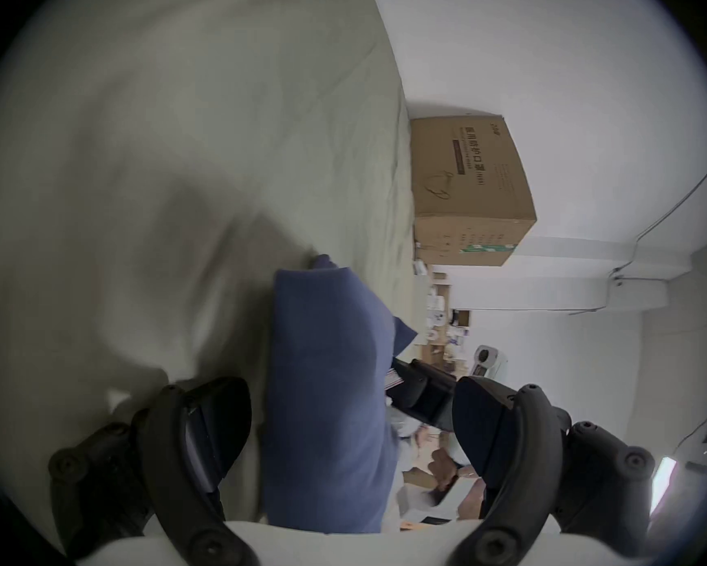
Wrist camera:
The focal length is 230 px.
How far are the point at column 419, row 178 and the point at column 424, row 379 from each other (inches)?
33.6 inches
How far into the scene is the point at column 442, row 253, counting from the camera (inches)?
43.4 inches
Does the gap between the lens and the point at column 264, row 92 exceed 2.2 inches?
Yes
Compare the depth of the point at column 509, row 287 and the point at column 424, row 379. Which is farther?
The point at column 509, row 287
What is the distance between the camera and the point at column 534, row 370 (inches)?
96.7 inches
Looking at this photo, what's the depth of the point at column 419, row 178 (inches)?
33.5 inches
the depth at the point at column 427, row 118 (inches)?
36.6 inches
